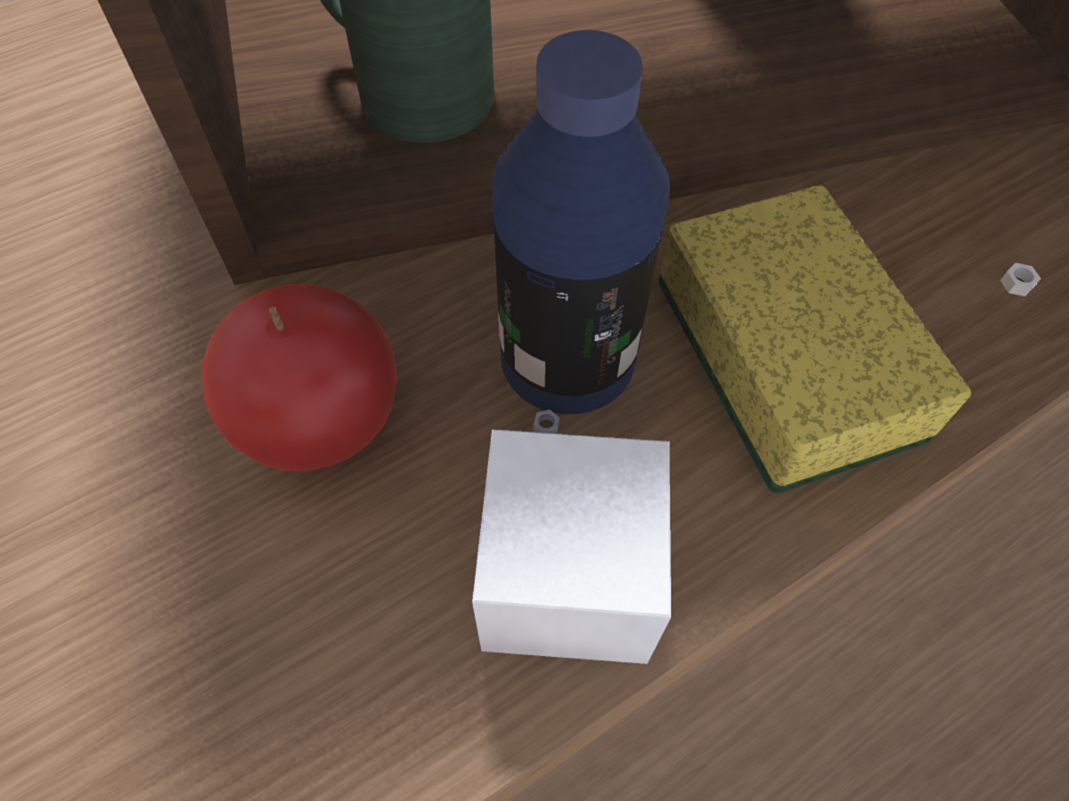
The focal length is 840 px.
[request] Which one is closer to the lens, the sponge at x=806, y=337 or the bottle at x=577, y=227, in this image? Tell me briefly.
[reply] The bottle, I think.
[request] distance from the nut at x=546, y=416 to the bottle at x=577, y=227 in centimeters? Tell me briefly.
[reply] Roughly 10.8 cm in a straight line.
[request] Quick one: depth of the spot at pixel x=513, y=467 in centimeters? Tell me briefly.
[reply] It's about 27.2 cm away.
[request] i need the depth for the spot at pixel x=701, y=340
(Unit: centimeters) Tell me briefly.
[reply] Close to 35.4 cm.
[request] Estimate how far from the lens the nut at x=546, y=416 is. (Unit: centimeters) Tell me briefly.
[reply] The camera is 34.6 cm from the nut at x=546, y=416.
[request] Give the depth of the spot at pixel x=646, y=65 relative to the camera. (Unit: centimeters) Tell me briefly.
[reply] 44.1 cm or so.
[request] How far does the spot at pixel x=348, y=348 lie from the point of view of this shot in centimeters? Tell me briefly.
[reply] Approximately 29.5 cm.
[request] What's the range from the camera to the spot at pixel x=935, y=109 in centimeters? Tell me briefly.
[reply] It's roughly 42.5 cm from the lens.
